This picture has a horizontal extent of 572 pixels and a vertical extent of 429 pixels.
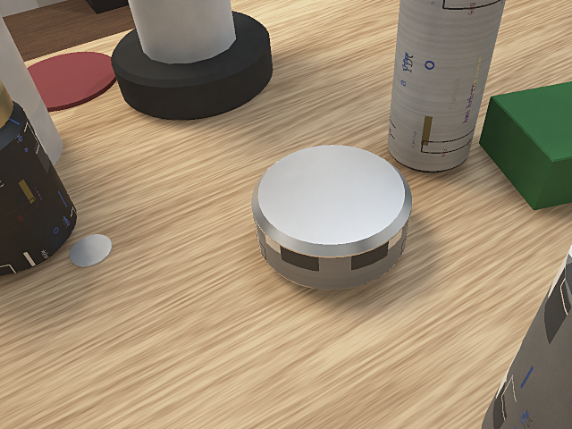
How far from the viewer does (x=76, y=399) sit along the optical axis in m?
0.23

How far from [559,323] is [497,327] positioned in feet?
0.39

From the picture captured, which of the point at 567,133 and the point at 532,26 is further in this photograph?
the point at 532,26

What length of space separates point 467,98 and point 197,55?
19.9cm

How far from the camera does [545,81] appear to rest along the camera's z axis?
1.245 feet

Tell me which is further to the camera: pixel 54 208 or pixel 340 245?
pixel 54 208

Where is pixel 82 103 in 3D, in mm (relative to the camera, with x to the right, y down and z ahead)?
(-168, -92, 406)

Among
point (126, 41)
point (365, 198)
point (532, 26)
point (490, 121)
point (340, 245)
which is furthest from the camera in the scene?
point (532, 26)

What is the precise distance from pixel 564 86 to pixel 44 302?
0.33m

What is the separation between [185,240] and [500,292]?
0.17 meters

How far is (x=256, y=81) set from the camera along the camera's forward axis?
38.2 cm

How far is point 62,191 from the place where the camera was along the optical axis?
285 millimetres

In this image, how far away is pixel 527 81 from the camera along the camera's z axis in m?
0.38

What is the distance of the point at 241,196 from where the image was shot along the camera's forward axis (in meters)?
0.31

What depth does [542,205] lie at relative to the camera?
11.15 inches

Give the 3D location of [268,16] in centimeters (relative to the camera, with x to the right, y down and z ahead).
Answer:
(-1.8, -20.1, 50.0)

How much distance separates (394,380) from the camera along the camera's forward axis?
0.723 ft

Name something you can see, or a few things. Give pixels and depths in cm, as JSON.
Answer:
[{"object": "coin", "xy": [90, 250], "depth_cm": 28.7}]
